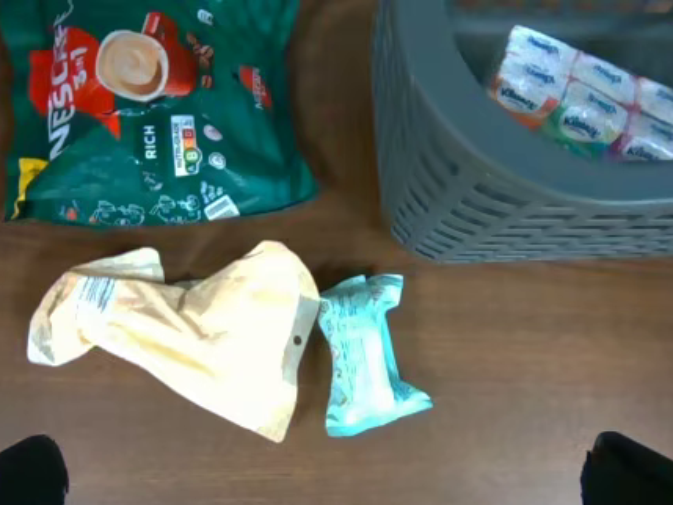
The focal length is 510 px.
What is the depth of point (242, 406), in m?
0.388
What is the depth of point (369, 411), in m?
0.378
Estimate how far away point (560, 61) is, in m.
0.380
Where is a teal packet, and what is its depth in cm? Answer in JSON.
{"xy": [374, 399], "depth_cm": 37.7}
